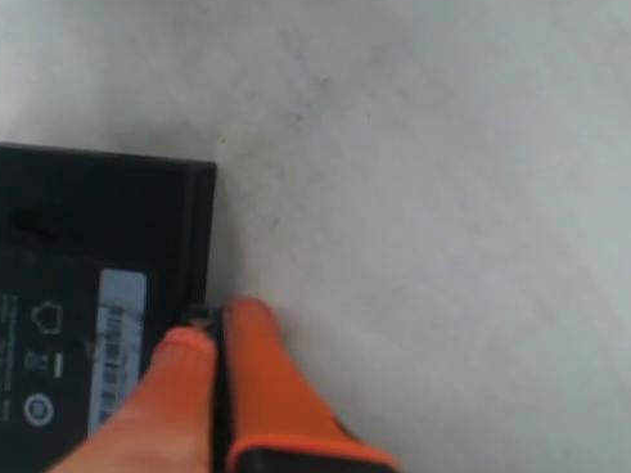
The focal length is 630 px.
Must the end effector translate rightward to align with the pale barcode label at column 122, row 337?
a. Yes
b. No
b
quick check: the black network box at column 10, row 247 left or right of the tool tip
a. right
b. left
b
